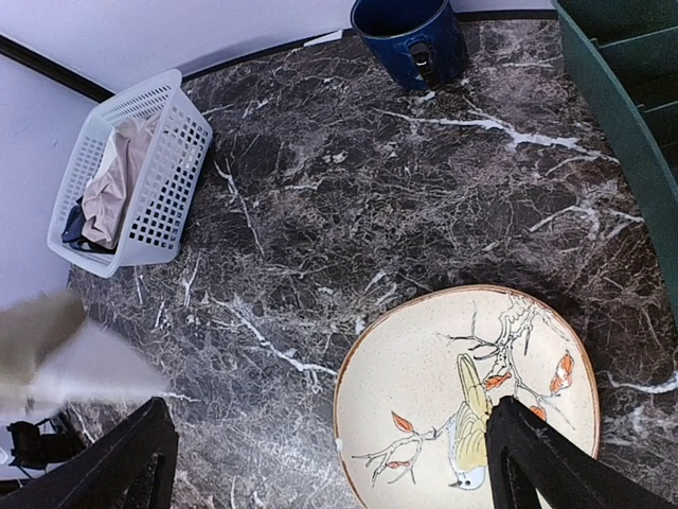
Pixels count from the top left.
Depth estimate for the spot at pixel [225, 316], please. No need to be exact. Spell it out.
thirty-eight centimetres

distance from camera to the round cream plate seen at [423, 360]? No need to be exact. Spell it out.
twenty-six centimetres

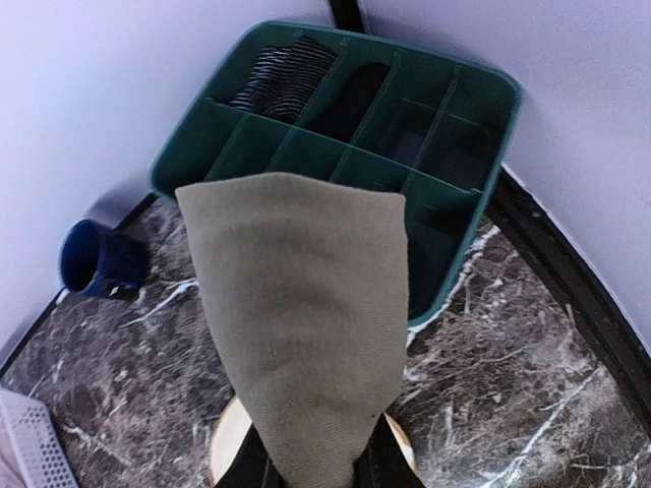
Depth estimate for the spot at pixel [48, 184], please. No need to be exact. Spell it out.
thirty-four centimetres

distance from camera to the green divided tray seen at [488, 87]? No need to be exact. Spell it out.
twenty-seven centimetres

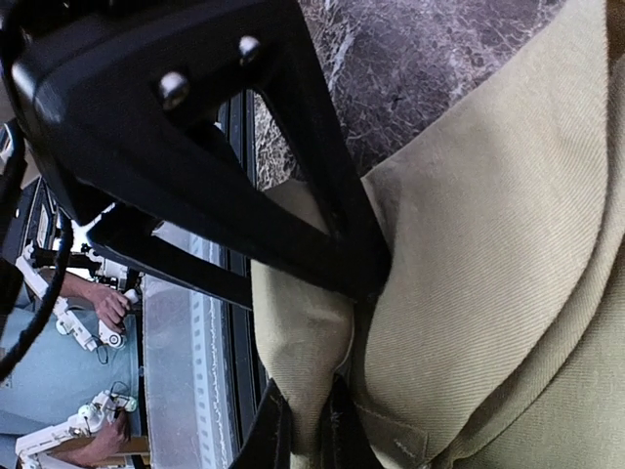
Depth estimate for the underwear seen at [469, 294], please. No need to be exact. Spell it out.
six centimetres

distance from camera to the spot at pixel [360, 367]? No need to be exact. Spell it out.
eight centimetres

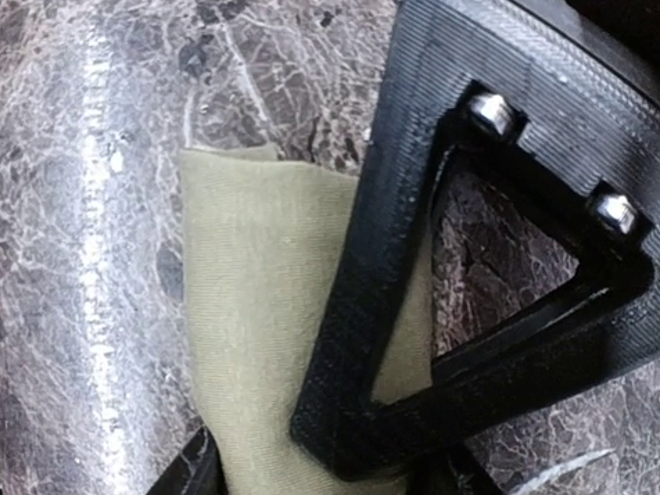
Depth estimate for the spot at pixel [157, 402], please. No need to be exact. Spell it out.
ten centimetres

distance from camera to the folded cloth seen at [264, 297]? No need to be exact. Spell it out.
nine centimetres

